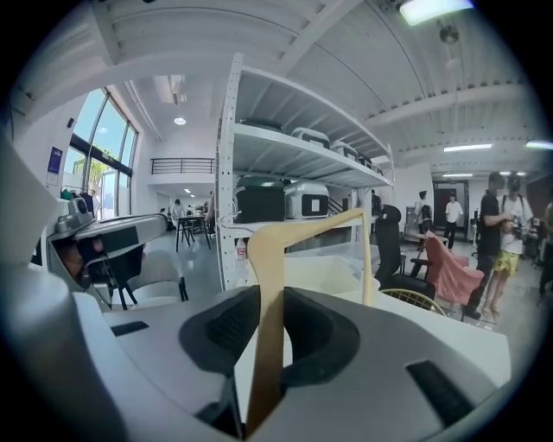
Checking: how far is the point at (229, 176) from the point at (207, 143)?
A: 6.66m
B: 13.68m
C: 28.11m
-> A: 6.66m
Work out how far the point at (351, 186) is from the point at (367, 192).
A: 0.82m
B: 0.38m
C: 0.18m
-> B: 0.38m
When you look at this photo, can you tell me which of the two, the point at (351, 186) or the point at (273, 190), is positioned farther away from the camera that took it?
A: the point at (351, 186)
B: the point at (273, 190)
-> A: the point at (351, 186)
Estimate the camera's range to the point at (352, 249).
A: 4.64m
B: 0.80m
C: 2.59m
D: 1.44m
-> D: 1.44m
Tell me how far it is between the point at (273, 190) and the point at (283, 152).
A: 0.35m
B: 0.25m
-> B: 0.25m
